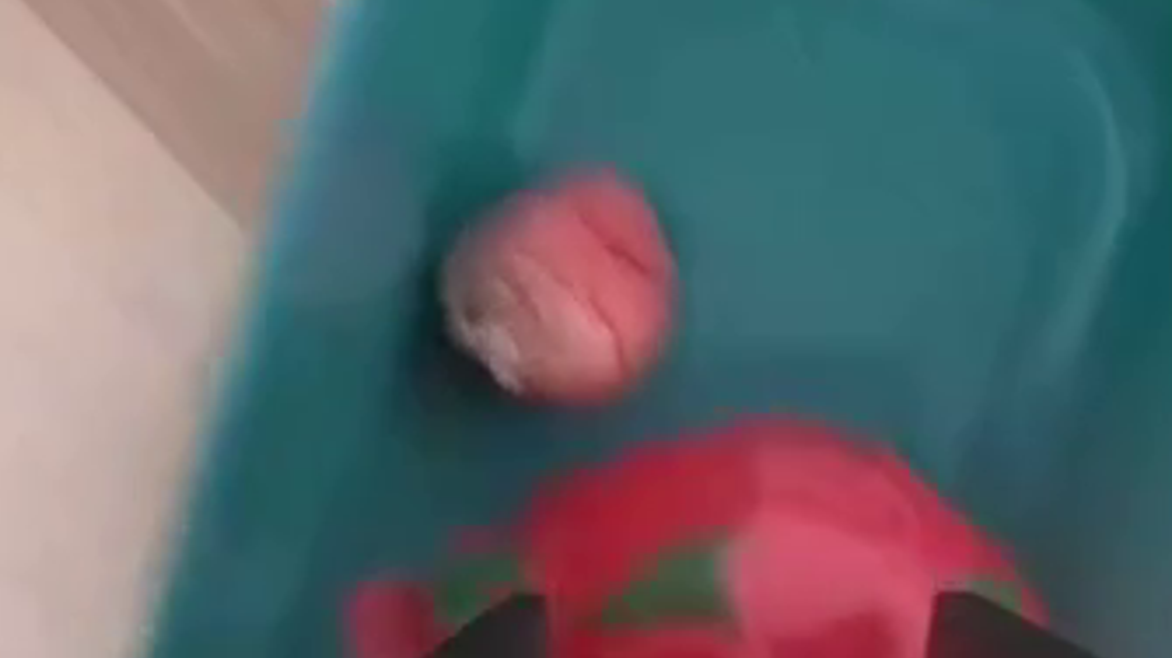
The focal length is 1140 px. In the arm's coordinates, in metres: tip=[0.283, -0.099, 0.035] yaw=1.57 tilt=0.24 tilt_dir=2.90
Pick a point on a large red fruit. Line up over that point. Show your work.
Large red fruit: at (746, 656)
Spot straight below the gripper: (744, 602)
Gap right in the image ≈ 0.000 m
Gap up in the image ≈ -0.006 m
Image right, in the arm's axes = (cos(yaw), sin(yaw)) = (cos(1.57), sin(1.57)) = (0.001, 1.000)
Image up, in the arm's axes = (-sin(yaw), cos(yaw)) = (-1.000, 0.001)
Move = gap right * image right + gap up * image up = 0.000 * (0.001, 1.000) + (-0.006) * (-1.000, 0.001) = (0.006, 0.000) m
Goal = tip + move = (0.283, -0.099) + (0.006, 0.000) = (0.289, -0.099) m
Length of the move = sqrt(0.006^2 + 0.000^2) = 0.006 m
Lined up before moving (within 0.02 m)? 0.006 < 0.02, so yes
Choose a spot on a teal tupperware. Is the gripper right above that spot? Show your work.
Teal tupperware: at (939, 113)
Spot straight below the gripper: (744, 602)
Gap right in the image ≈ 0.031 m
Gap up in the image ≈ 0.055 m
Image right, in the arm's axes = (cos(yaw), sin(yaw)) = (cos(1.57), sin(1.57)) = (0.001, 1.000)
Image up, in the arm's axes = (-sin(yaw), cos(yaw)) = (-1.000, 0.001)
Move = gap right * image right + gap up * image up = 0.031 * (0.001, 1.000) + 0.055 * (-1.000, 0.001) = (-0.055, 0.031) m
Goal = tip + move = (0.283, -0.099) + (-0.055, 0.031) = (0.228, -0.068) m
Length of the move = sqrt((-0.055)^2 + 0.031^2) = 0.063 m
Lined up (within 0.02 m)? 0.063 >= 0.02, so no
